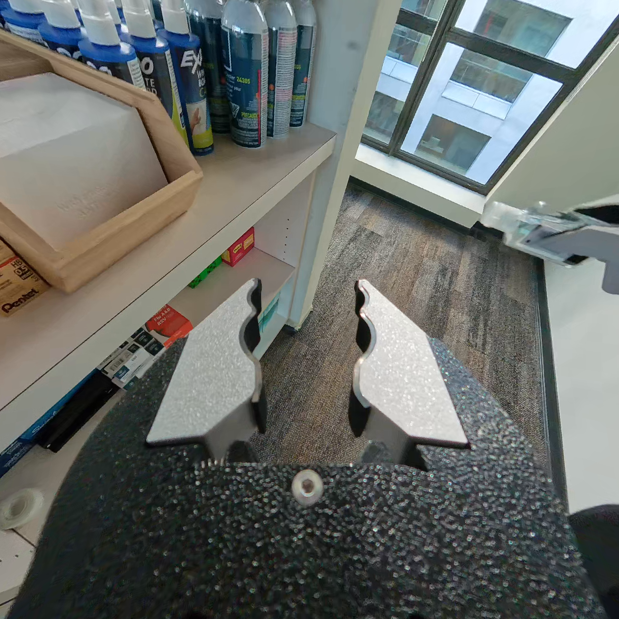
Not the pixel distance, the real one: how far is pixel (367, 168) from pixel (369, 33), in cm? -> ~163.3 centimeters.
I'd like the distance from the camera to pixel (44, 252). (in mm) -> ~199 millimeters.
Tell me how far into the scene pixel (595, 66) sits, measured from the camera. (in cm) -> ~129.4 centimeters.
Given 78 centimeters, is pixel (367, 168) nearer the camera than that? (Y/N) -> N.
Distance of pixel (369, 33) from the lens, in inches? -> ~17.0 inches.
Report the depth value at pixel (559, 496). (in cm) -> ~101.4 centimeters.
